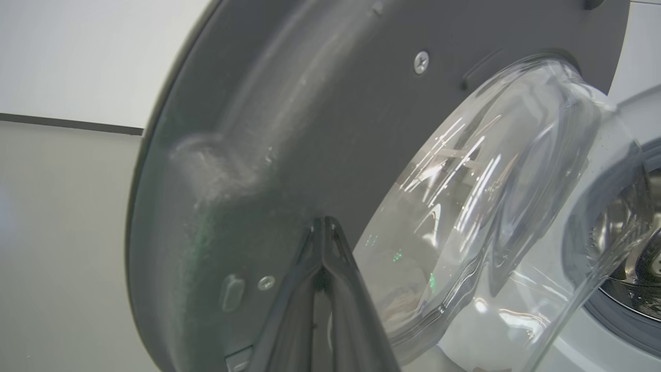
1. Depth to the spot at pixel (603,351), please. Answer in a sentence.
The depth is 14.5 inches.
